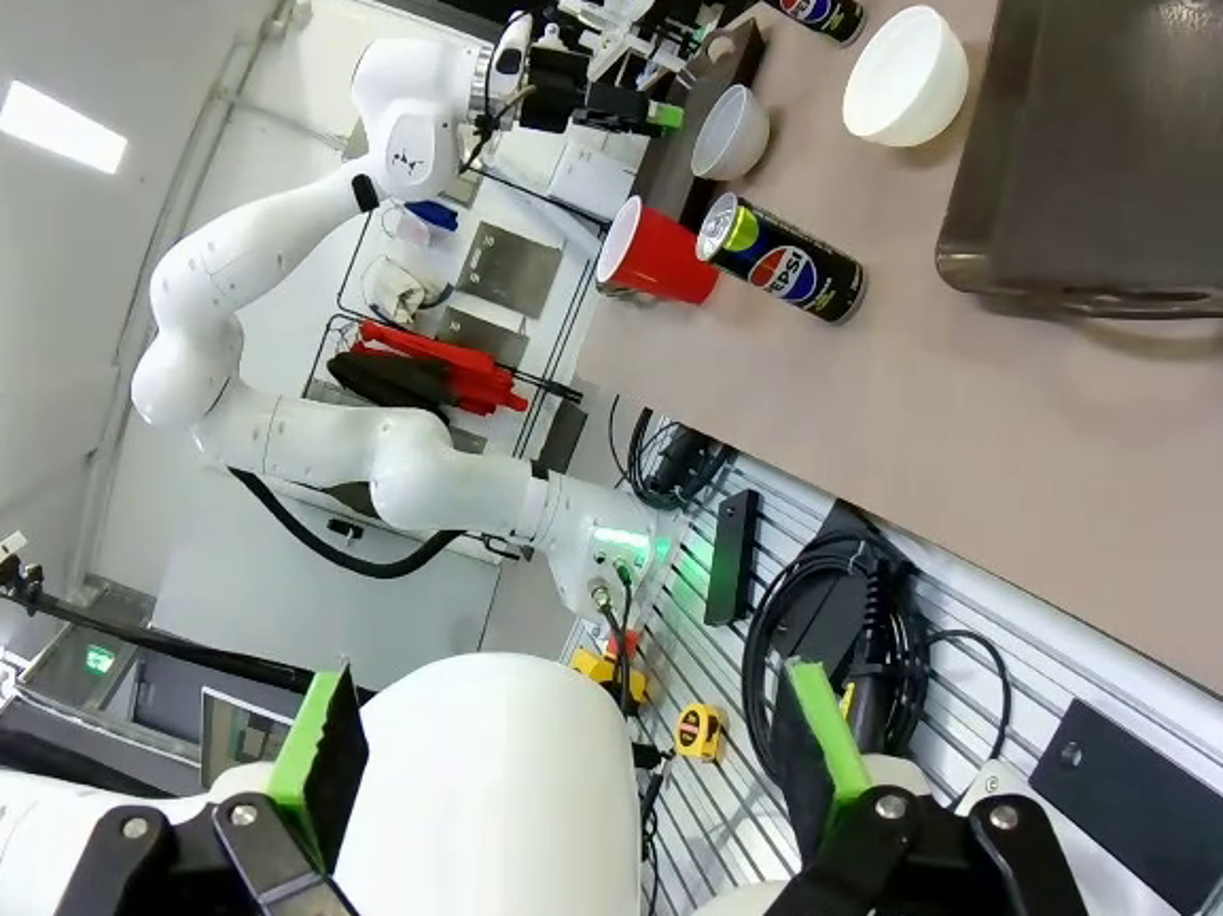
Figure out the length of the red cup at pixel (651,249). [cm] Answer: About 12.6 cm
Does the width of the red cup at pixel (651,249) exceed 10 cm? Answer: No
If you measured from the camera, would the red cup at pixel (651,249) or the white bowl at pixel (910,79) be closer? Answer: The white bowl
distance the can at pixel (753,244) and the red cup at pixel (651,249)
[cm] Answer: About 28.7 cm
